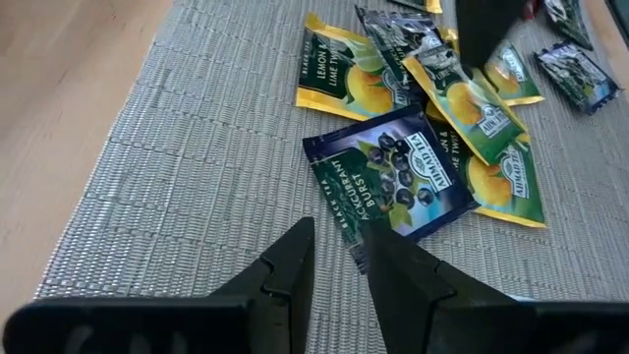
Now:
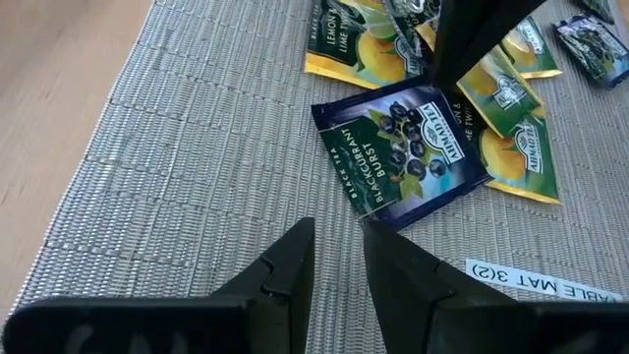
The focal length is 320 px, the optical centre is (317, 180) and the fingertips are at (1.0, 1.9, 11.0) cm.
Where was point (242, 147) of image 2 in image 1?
[236, 180]
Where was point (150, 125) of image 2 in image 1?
[148, 161]
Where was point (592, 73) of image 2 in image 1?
[573, 98]
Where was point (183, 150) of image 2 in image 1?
[179, 185]
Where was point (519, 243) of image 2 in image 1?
[508, 267]
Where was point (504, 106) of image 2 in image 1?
[489, 134]
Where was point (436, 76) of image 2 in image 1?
[423, 106]
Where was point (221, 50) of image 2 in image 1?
[216, 87]
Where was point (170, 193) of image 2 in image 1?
[166, 227]
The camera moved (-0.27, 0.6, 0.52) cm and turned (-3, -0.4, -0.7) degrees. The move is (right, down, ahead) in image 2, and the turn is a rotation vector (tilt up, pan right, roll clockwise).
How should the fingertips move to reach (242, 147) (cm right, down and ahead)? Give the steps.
Match in image 1: (236, 180)
Lens distortion: small
Corrected for the turn = (236, 180) rotated by (3, 0.4, 0.7) degrees = (238, 162)
Disparity in y = 162 - 147 = 15 px
Pixels from centre = 162 - 180 = -18 px
Depth = (focal length × move down - pixels from centre × move ahead) / disparity = (320 × 0.6 - (-18) × 0.52) / 15 = (192 - (-9.36)) / 15 = 201.36 / 15 = 13.4 cm
Right of the camera = (x - centre x) × depth / focal length = (242 - 317) × 13.4 / 320 = -3.1 cm
Down from the camera = (y - centre y) × depth / focal length = (147 - 180) × 13.4 / 320 = -1.4 cm
From the fingertips = (right, down, depth) - fingertips = (-3.1, -1.4, 13.4) - (1.0, 1.9, 11.0) = (-4.1, -3.3, 2.4) cm
Between the fingers? no
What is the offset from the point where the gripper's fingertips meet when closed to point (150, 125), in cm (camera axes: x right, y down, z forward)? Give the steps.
Match in image 1: (148, 161)
Lens distortion: small
Corrected for the turn = (148, 161) rotated by (3, 0.4, 0.7) degrees = (150, 142)
Disparity in y = 142 - 125 = 17 px
Pixels from centre = 142 - 180 = -38 px
Depth = (focal length × move down - pixels from centre × move ahead) / disparity = (320 × 0.6 - (-38) × 0.52) / 17 = (192 - (-19.76)) / 17 = 211.76 / 17 = 12.5 cm
Right of the camera = (x - centre x) × depth / focal length = (150 - 317) × 12.5 / 320 = -6.5 cm
Down from the camera = (y - centre y) × depth / focal length = (125 - 180) × 12.5 / 320 = -2.1 cm
From the fingertips = (right, down, depth) - fingertips = (-6.5, -2.1, 12.5) - (1.0, 1.9, 11.0) = (-7.5, -4.0, 1.5) cm
Between the fingers? no
